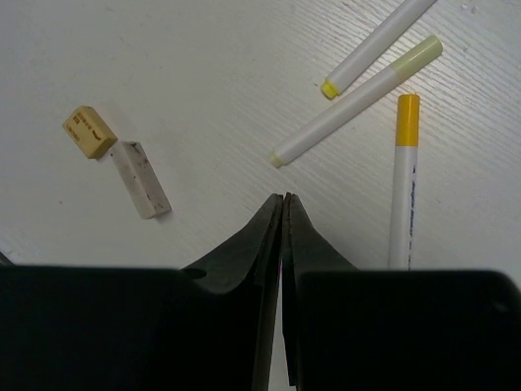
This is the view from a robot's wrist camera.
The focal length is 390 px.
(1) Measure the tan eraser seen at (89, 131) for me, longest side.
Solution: Approximately 3.6 cm
